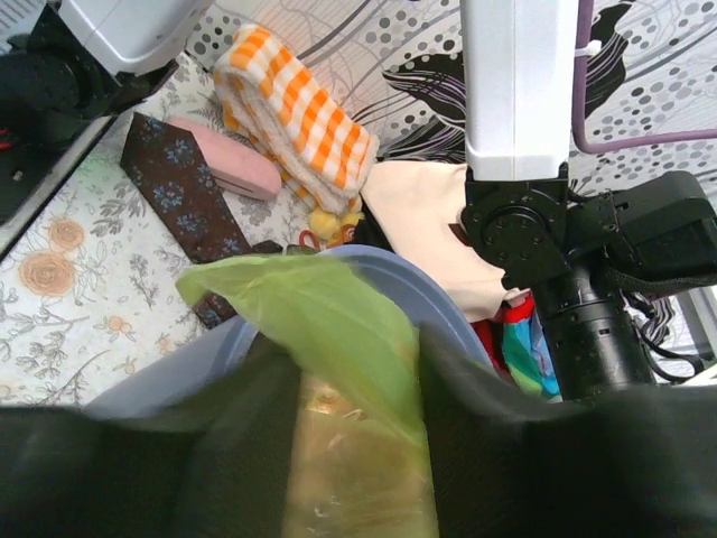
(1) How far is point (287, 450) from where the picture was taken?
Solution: 11.9 centimeters.
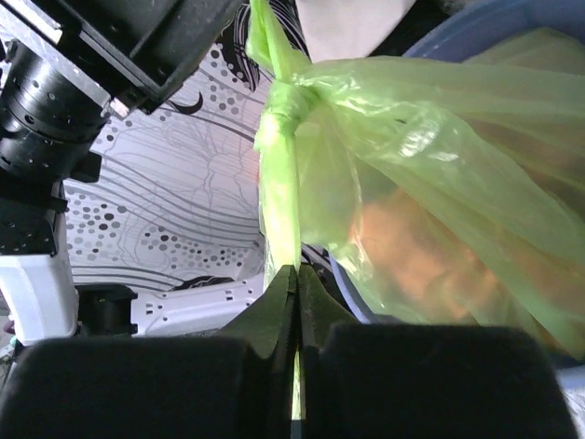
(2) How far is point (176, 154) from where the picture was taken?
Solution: 71.3 centimeters.
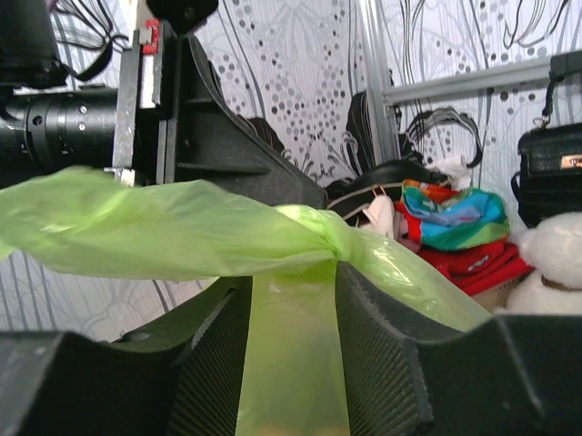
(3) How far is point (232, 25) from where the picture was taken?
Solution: 64.9 centimeters.
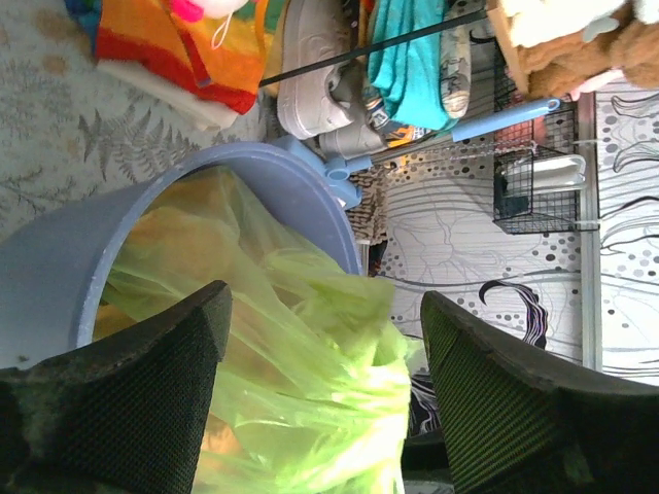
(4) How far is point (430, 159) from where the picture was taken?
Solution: 96.4 centimeters.
